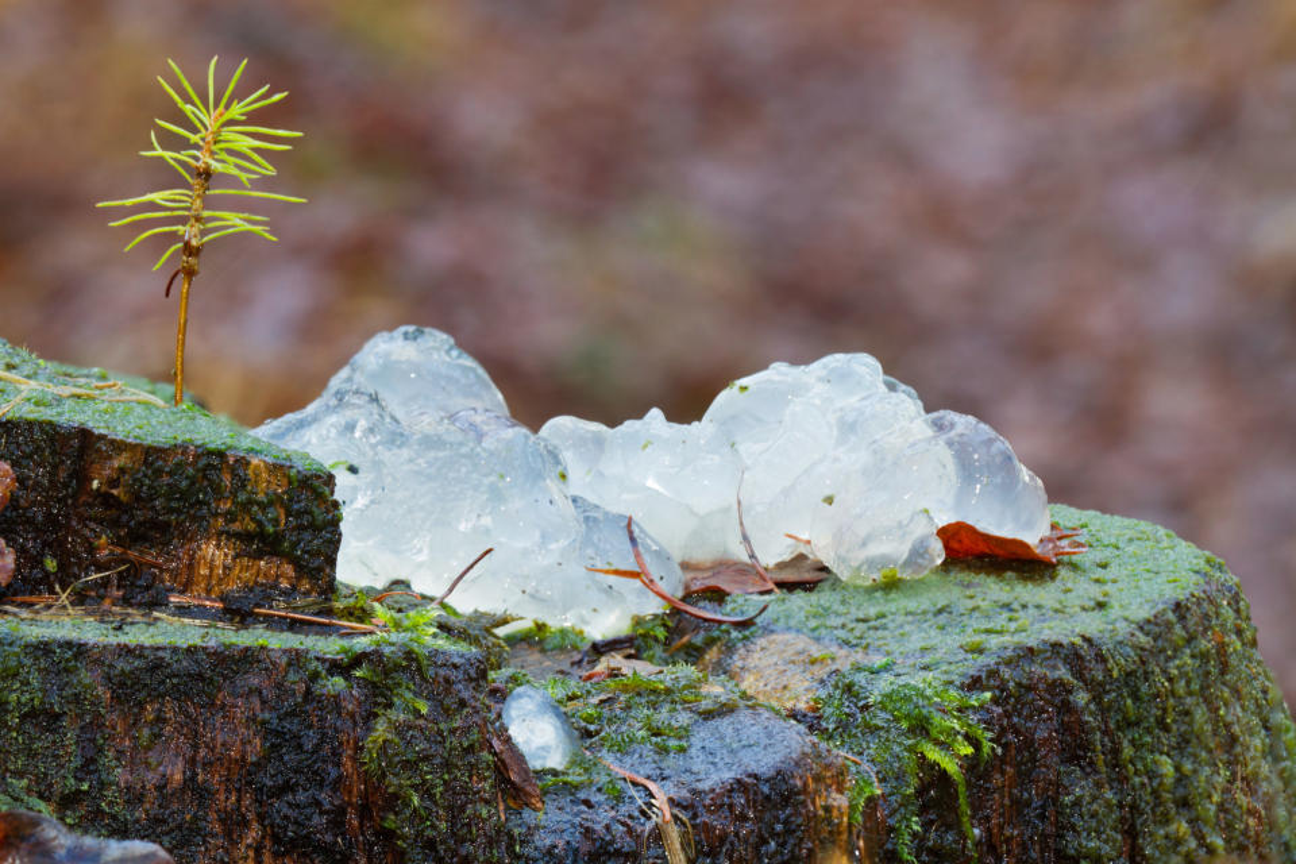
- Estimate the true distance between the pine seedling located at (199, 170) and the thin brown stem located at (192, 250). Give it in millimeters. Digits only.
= 10
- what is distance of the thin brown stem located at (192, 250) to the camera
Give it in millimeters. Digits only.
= 238
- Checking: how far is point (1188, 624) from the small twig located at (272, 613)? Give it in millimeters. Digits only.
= 131
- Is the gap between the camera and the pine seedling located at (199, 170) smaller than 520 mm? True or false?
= True.
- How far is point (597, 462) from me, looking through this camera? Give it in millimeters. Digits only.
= 292
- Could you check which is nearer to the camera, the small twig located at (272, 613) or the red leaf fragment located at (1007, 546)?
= small twig
